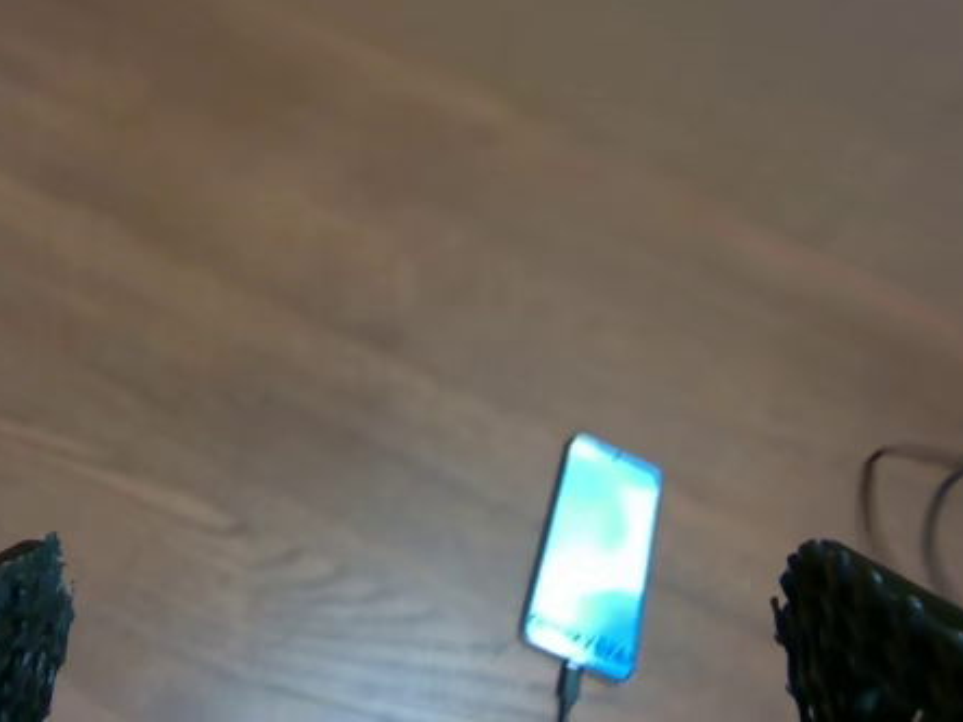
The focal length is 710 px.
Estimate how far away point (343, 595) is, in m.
0.434
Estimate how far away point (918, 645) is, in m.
0.071
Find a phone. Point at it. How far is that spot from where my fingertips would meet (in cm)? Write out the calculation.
Where the fingertips would meet: at (398, 582), depth ~ 9.5 cm
Phone: at (584, 612), depth ~ 45.8 cm
Forward = object depth - fingertip depth = 45.8 - 9.5 = 36.3 cm
Right of the fingertips ~ 11.7 cm
Down from the fingertips ~ 14.8 cm
Straight-line distance = sqrt(forward**2 + right**2 + down**2) = sqrt(36.3**2 + 11.7**2 + 14.8**2) = 40.9 cm
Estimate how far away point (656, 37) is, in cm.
67.0
